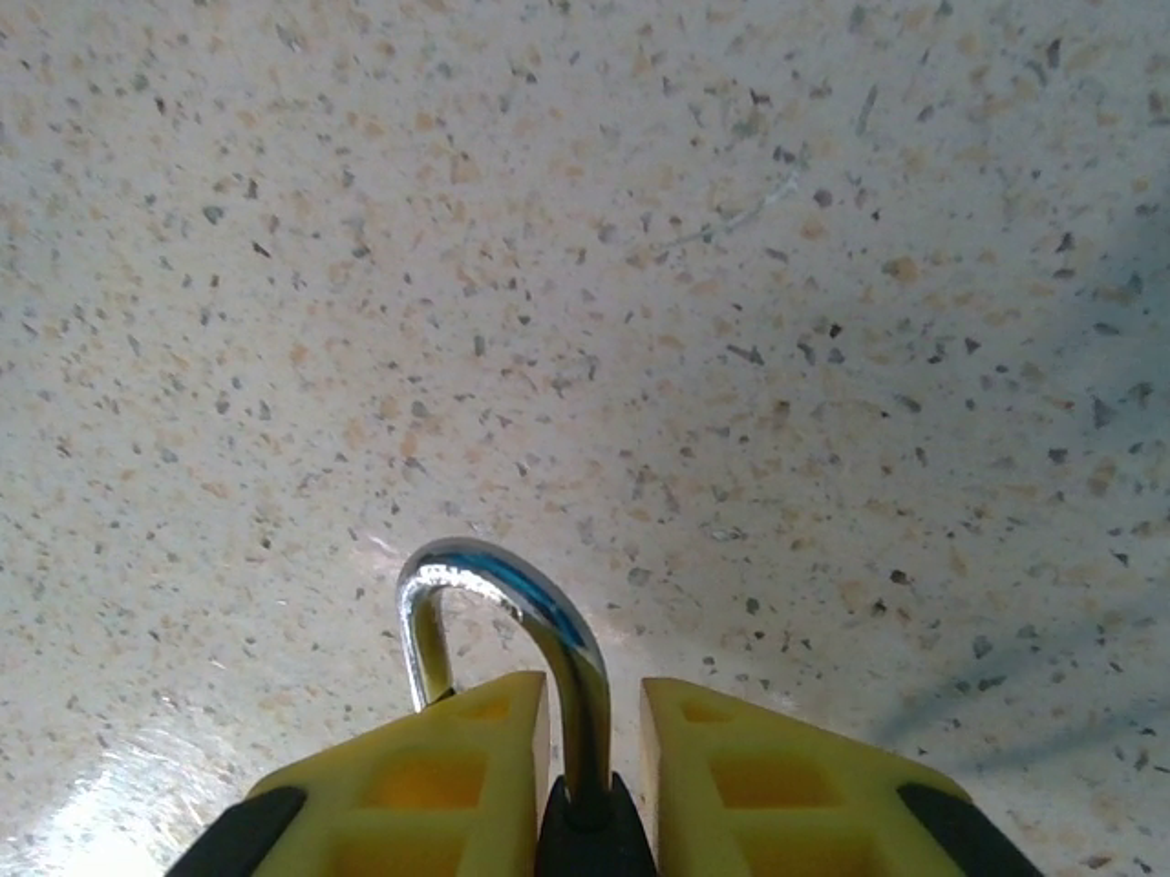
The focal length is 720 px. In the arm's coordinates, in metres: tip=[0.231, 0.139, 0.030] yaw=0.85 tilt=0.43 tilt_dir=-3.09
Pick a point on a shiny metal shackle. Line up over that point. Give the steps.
Shiny metal shackle: at (578, 658)
Going straight down, the gripper lands at: (598, 711)
Gap right in the picture ≈ 0.002 m
Gap up in the picture ≈ 0.015 m
Picture right, in the arm's axes = (cos(yaw), sin(yaw)) = (cos(0.85), sin(0.85)) = (0.660, 0.751)
Picture up, in the arm's axes = (-sin(yaw), cos(yaw)) = (-0.751, 0.660)
Move = gap right × picture right + gap up × picture up = 0.002 × (0.660, 0.751) + 0.015 × (-0.751, 0.660) = (-0.010, 0.011) m
New position = tip + move = (0.231, 0.139) + (-0.010, 0.011) = (0.221, 0.150) m
Distance to move = √((-0.010)² + 0.011²) = 0.015 m
Lined up already (within 0.02 m)? 0.015 < 0.02, so yes
